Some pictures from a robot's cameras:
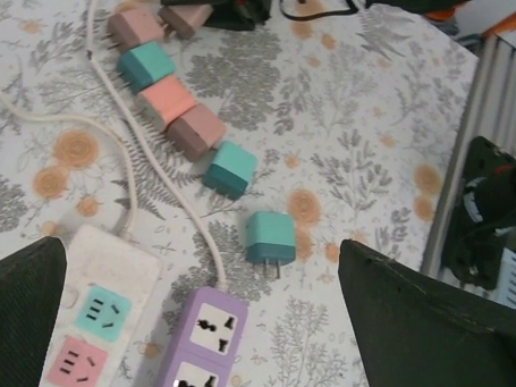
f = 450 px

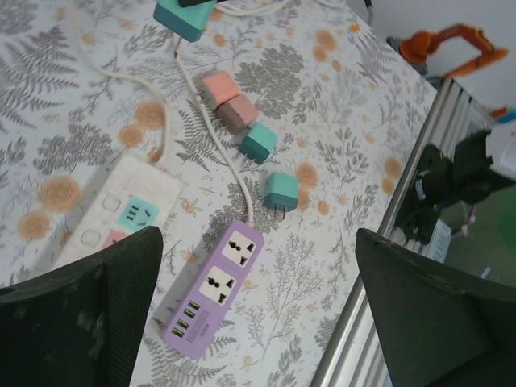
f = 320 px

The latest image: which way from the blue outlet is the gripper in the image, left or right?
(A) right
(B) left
(A)
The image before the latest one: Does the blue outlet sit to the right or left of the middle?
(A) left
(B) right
(A)
